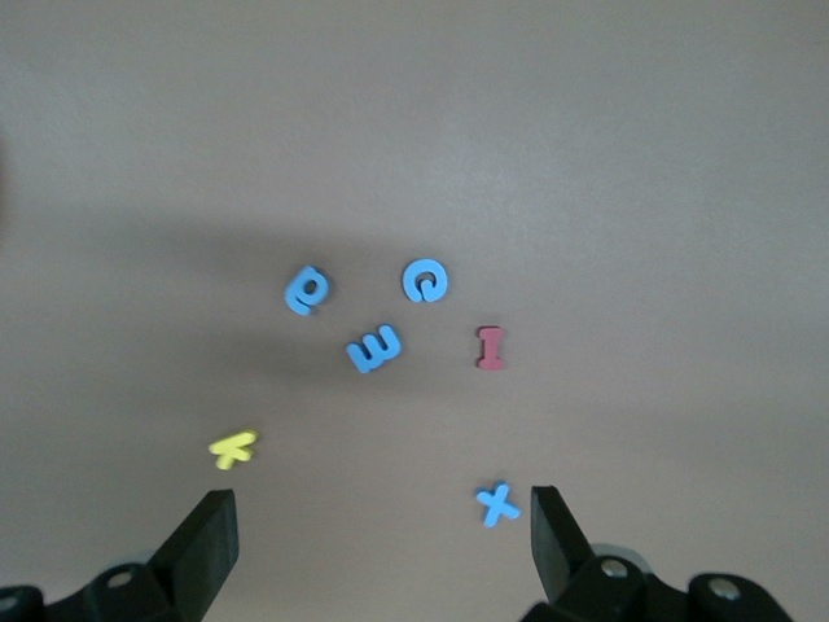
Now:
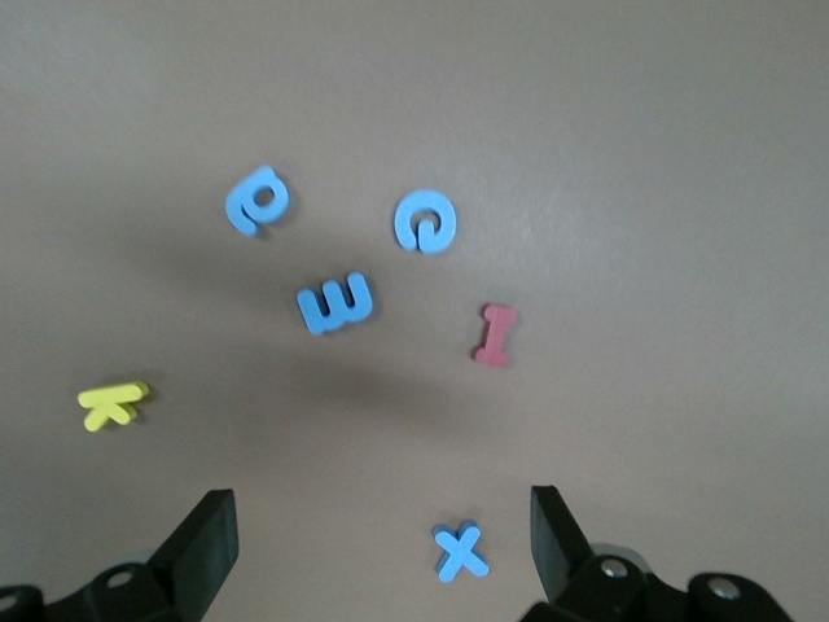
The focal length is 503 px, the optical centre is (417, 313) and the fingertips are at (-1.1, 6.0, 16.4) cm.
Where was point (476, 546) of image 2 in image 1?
[507, 498]
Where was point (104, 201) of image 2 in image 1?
[198, 315]
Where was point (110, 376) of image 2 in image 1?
[230, 429]
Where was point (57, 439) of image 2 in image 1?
[200, 478]
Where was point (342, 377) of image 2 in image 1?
[388, 398]
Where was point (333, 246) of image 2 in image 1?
[364, 310]
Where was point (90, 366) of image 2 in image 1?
[213, 425]
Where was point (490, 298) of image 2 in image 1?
[481, 323]
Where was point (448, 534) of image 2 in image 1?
[486, 493]
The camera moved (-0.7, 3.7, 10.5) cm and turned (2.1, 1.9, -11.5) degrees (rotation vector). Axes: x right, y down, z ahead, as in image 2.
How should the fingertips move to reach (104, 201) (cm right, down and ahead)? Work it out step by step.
Same point in image 1: (198, 315)
Lens distortion: small
Without the rotation = (198, 315) rotated by (-2.1, -1.9, 11.5) degrees = (180, 287)
Shift in y = 287 - 201 = 86 px
Pixels from centre = 287 - 313 = -26 px
Depth = (focal length · move down - pixels from centre · move ahead) / shift = (503 · 3.7 - (-26) · 10.5) / 86 = (1861.1 - (-273)) / 86 = 2134.1 / 86 = 24.8 cm
Right of the camera ≈ -15.6 cm
Down from the camera ≈ -5.6 cm
Offset = (right, down, depth) - fingertips = (-15.6, -5.6, 24.8) - (-1.1, 6.0, 16.4) = (-14.5, -11.6, 8.4) cm
If I closed now, would that point be between the fingertips? no
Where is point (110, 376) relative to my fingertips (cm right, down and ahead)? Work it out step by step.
Same point in image 1: (230, 429)
Lens distortion: small
Without the rotation = (230, 429) rotated by (-2.1, -1.9, 11.5) degrees = (188, 408)
Shift in x = 188 - 110 = 78 px
Pixels from centre = 188 - 417 = -229 px
Depth = (focal length · move right - pixels from centre · move ahead) / shift = (503 · (-0.7) - (-229) · 10.5) / 78 = (-352.1 - (-2404.5)) / 78 = 2052.4 / 78 = 26.3 cm
Right of the camera ≈ -16.2 cm
Down from the camera ≈ 3.4 cm
Offset = (right, down, depth) - fingertips = (-16.2, 3.4, 26.3) - (-1.1, 6.0, 16.4) = (-15.1, -2.6, 9.9) cm
If I closed now, would that point be between the fingertips? no
